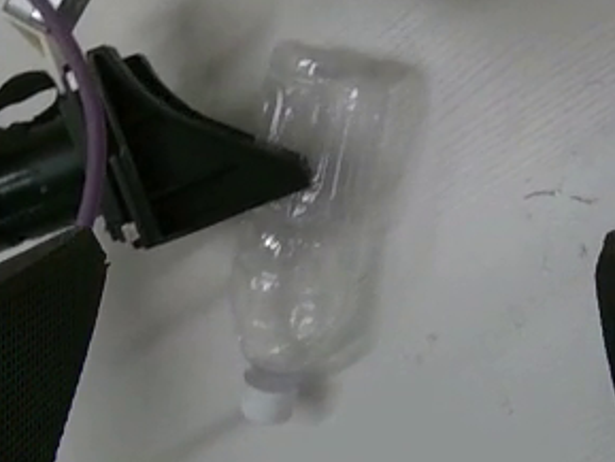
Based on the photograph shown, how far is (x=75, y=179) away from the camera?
0.425 metres

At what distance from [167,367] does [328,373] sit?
4.66 inches

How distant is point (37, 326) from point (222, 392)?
42.2 centimetres

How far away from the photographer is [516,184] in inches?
16.99

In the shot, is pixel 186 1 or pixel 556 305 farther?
pixel 186 1

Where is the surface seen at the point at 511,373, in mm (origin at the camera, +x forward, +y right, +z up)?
(450, 111, -76)

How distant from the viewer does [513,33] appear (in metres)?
0.419

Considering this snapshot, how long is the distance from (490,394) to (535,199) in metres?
0.111

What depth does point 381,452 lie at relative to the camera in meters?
0.495

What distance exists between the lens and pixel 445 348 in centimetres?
46.5

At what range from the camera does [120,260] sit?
56.7 cm

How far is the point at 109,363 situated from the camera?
1.916 ft

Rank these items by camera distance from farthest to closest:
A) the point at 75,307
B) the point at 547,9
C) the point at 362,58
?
the point at 362,58
the point at 547,9
the point at 75,307

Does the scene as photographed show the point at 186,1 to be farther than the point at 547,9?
Yes

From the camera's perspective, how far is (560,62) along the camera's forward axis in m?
0.410

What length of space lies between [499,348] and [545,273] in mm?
50

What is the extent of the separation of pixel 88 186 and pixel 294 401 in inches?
7.57

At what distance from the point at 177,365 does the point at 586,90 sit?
1.022 ft

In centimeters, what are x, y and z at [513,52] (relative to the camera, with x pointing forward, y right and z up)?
(42.1, 10.8, 9.3)

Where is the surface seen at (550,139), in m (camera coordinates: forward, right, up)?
(0.419, 0.125, 0.047)

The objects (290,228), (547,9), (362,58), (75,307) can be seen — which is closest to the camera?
(75,307)

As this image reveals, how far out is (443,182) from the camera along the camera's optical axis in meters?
0.450

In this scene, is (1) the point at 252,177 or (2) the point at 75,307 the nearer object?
(2) the point at 75,307
